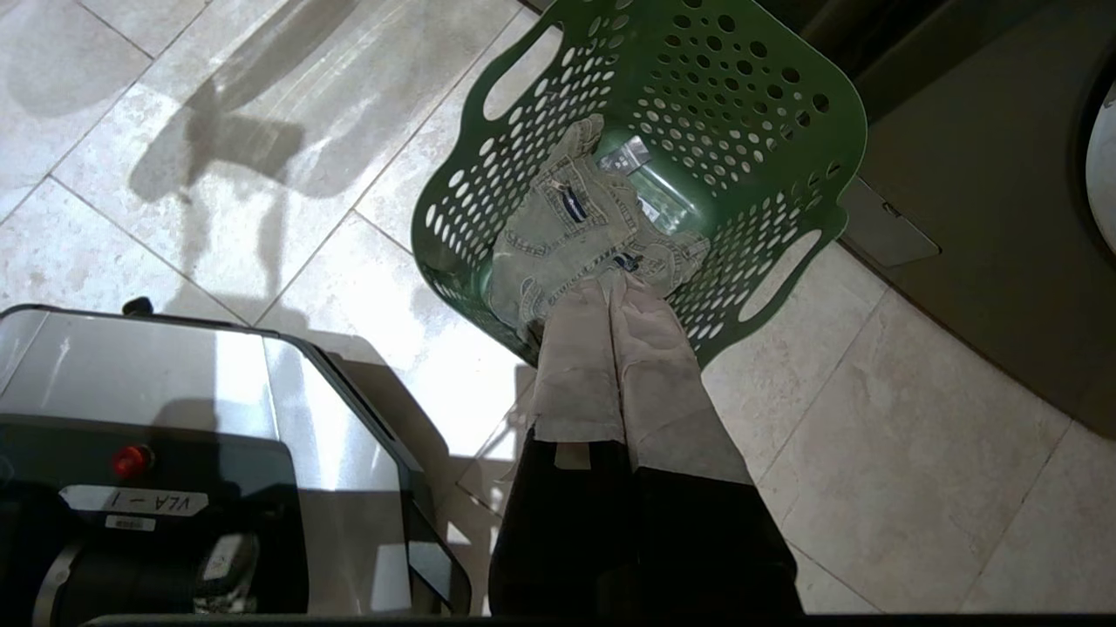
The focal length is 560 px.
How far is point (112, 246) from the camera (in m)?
0.72
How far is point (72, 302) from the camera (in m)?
0.71
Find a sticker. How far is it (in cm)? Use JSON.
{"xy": [87, 497], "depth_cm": 46.9}
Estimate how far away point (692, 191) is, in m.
0.78
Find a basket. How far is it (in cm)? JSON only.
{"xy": [699, 77], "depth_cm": 60.9}
